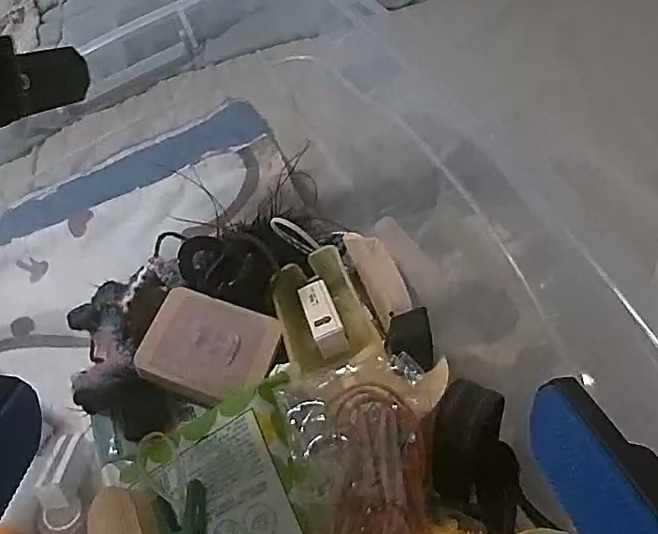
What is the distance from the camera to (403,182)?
48.5cm

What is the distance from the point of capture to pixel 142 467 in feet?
1.003

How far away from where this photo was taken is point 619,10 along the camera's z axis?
593 mm

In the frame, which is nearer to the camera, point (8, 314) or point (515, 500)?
point (515, 500)

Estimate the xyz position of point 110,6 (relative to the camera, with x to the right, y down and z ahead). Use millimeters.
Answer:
(-278, -331, 649)

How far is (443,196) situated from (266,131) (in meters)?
0.199

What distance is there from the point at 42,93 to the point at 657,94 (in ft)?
1.809

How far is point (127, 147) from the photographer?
0.604 metres

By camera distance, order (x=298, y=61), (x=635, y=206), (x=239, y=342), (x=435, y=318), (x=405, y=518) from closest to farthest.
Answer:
(x=405, y=518)
(x=239, y=342)
(x=435, y=318)
(x=635, y=206)
(x=298, y=61)

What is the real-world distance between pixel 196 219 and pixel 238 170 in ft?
0.189

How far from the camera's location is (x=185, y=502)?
275mm

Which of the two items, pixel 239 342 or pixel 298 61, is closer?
pixel 239 342

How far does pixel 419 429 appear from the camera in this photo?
27.4 centimetres

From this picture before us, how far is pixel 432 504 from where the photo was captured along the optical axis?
0.246 metres

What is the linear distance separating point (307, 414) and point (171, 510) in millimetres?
89

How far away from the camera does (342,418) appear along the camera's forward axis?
0.282 metres

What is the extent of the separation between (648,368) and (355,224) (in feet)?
0.813

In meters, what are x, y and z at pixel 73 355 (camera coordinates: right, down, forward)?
(-0.203, 0.074, 0.431)

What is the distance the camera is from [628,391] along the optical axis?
0.327 meters

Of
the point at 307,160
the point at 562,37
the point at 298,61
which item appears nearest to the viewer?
the point at 307,160

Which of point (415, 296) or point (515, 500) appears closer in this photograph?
point (515, 500)

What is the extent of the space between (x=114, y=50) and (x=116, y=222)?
19.0 centimetres

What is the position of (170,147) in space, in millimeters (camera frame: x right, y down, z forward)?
(-161, -120, 564)
